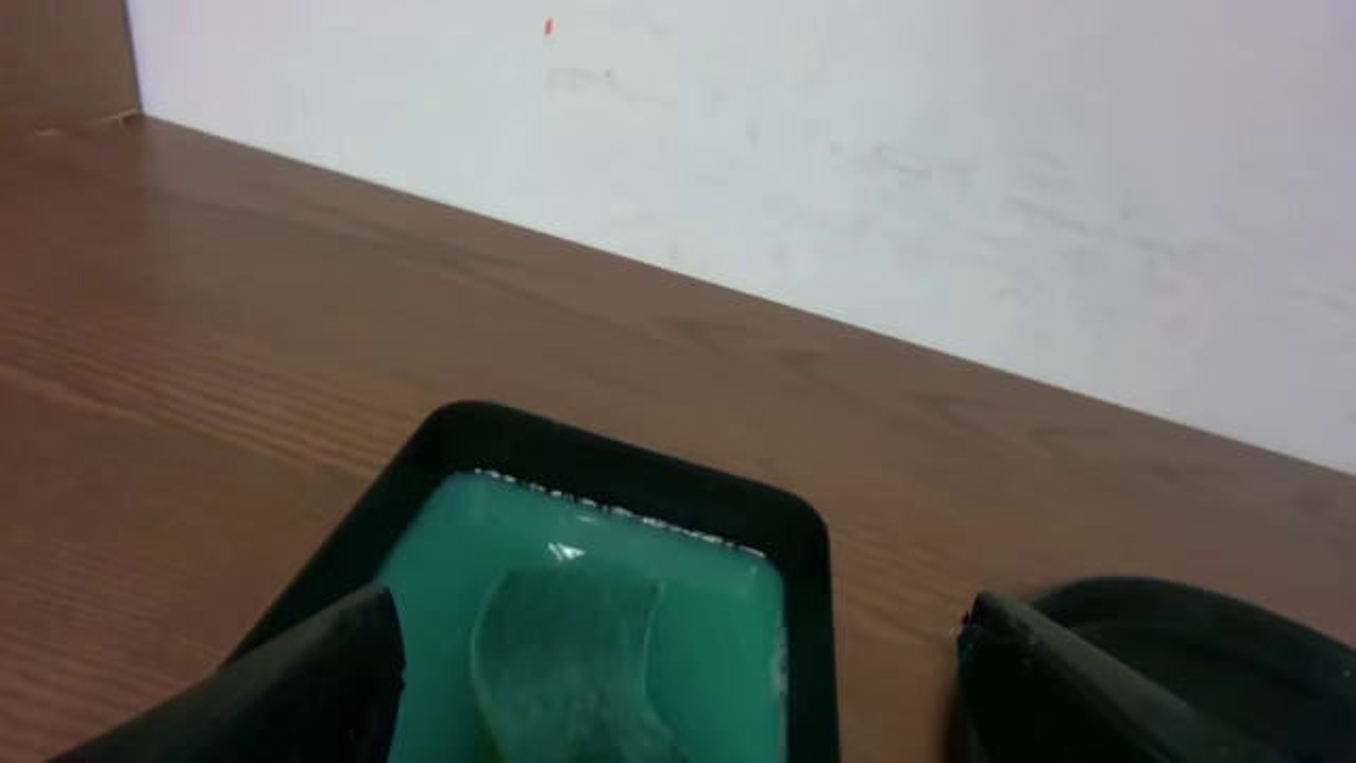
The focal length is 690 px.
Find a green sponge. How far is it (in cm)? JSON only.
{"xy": [562, 628], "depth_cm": 25.6}
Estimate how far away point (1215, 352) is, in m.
0.586
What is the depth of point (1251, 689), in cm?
35.1
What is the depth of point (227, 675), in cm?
6.6
